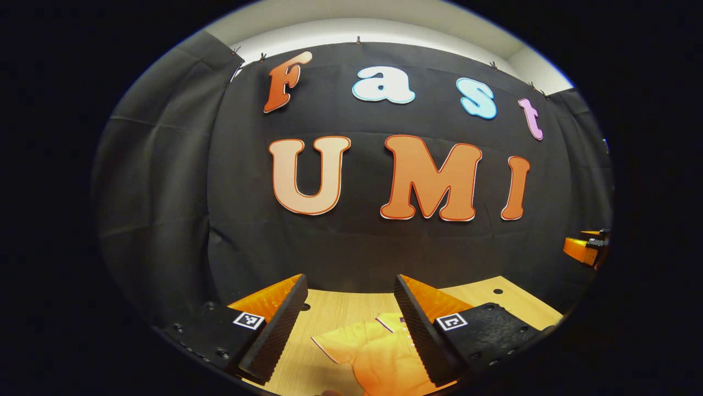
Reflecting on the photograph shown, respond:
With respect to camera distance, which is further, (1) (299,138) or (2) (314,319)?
(1) (299,138)

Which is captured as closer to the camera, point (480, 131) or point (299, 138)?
point (480, 131)

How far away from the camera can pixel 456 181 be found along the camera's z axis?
0.49 meters

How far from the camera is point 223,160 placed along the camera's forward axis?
579mm

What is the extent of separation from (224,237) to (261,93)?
77.3cm

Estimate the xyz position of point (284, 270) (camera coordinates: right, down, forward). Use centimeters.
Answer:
(-30.3, 34.7, 70.1)

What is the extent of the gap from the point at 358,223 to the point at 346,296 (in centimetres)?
38.0

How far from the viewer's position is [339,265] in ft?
2.13

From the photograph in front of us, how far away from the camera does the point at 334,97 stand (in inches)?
22.03

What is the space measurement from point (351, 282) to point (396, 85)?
892mm

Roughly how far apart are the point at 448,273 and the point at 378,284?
0.28 metres

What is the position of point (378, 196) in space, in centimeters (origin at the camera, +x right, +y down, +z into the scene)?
(8.9, -2.4, 57.6)

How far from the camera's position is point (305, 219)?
0.65 m

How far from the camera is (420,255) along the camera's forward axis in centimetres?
56.3

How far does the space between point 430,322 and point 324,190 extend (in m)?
0.58

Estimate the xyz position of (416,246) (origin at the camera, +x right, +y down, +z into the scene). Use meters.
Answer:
(0.224, 0.171, 0.563)

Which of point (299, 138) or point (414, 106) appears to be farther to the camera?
point (299, 138)

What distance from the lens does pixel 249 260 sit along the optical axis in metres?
0.64

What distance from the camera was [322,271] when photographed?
26.32 inches

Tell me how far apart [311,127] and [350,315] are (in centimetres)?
80.8

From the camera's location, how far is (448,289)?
628mm
